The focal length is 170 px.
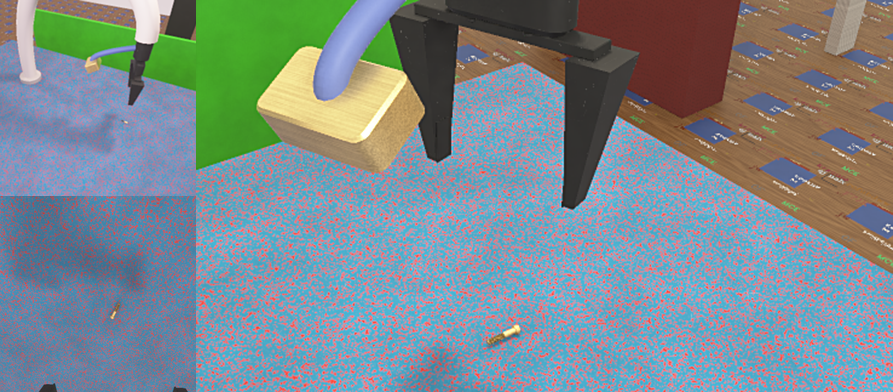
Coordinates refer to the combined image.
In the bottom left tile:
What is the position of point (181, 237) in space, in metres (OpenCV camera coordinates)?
(0.092, -0.062, 0.188)

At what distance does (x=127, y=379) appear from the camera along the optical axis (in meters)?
0.28

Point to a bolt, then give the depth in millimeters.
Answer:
(115,311), 228 millimeters

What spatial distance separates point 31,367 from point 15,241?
0.20m

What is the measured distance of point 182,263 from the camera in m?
0.20

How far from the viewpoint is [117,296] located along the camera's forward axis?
8.83 inches

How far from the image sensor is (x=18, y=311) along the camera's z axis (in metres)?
0.25

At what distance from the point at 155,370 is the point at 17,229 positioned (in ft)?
0.90

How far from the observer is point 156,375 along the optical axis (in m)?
0.27

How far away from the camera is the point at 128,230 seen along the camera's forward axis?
193mm

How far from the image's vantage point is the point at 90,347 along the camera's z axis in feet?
0.86

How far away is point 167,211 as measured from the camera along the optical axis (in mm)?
181

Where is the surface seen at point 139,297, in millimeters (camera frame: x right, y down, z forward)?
(55, 5, 221)
